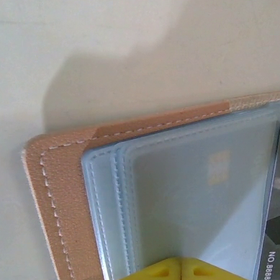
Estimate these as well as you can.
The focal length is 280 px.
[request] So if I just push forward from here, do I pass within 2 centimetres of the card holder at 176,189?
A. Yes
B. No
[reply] B
